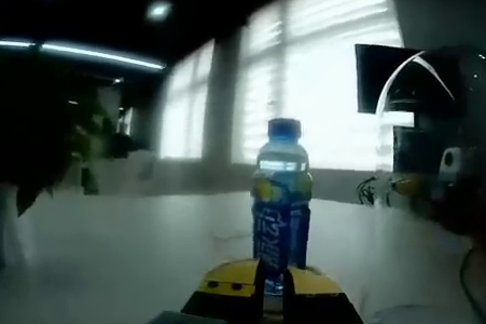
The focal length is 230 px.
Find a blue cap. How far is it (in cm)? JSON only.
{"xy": [281, 127], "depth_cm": 27.3}
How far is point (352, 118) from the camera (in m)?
1.61
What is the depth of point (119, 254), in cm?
32.5
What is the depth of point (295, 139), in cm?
27.4
